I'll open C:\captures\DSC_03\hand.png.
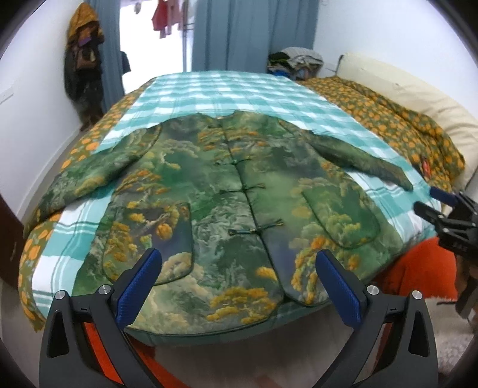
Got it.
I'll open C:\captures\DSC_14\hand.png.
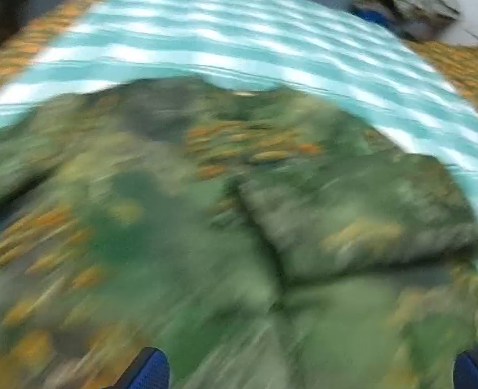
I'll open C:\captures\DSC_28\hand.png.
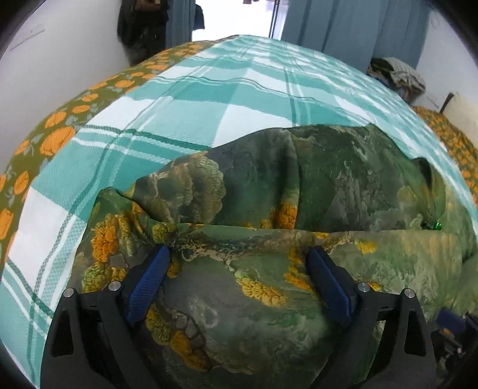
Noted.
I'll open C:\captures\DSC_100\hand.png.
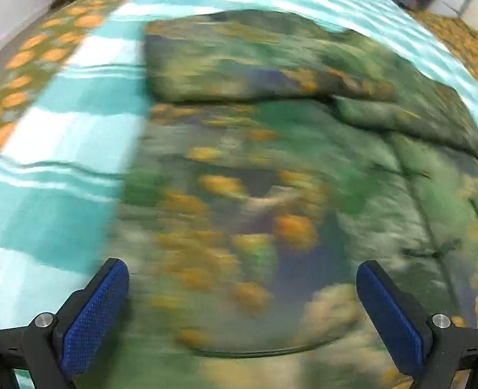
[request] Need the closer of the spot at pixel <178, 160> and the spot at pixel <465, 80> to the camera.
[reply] spot at pixel <178, 160>
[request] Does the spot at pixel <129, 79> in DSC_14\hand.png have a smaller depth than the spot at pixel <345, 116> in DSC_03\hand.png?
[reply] yes
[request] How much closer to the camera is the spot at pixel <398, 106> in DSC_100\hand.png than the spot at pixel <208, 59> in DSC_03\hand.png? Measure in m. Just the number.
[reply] 1.543
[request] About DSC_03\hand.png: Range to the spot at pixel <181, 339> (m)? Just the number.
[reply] 0.160
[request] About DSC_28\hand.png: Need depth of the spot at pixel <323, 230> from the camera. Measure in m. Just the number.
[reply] 0.100
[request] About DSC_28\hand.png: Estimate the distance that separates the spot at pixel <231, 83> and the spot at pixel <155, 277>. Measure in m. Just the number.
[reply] 0.257
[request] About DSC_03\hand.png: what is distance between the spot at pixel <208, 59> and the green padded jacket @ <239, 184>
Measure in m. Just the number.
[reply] 2.331
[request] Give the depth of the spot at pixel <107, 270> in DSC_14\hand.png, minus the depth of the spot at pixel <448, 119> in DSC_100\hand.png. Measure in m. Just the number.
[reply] -0.070
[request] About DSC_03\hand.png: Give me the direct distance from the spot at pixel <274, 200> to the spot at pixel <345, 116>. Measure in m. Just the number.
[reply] 0.954
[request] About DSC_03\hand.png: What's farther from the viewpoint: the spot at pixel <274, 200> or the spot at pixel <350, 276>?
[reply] spot at pixel <274, 200>
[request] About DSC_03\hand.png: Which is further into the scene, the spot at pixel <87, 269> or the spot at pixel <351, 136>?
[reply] spot at pixel <351, 136>
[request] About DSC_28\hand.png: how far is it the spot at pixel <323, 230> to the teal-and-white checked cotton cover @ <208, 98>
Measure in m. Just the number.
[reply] 0.182
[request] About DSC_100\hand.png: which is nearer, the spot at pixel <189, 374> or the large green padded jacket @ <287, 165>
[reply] spot at pixel <189, 374>
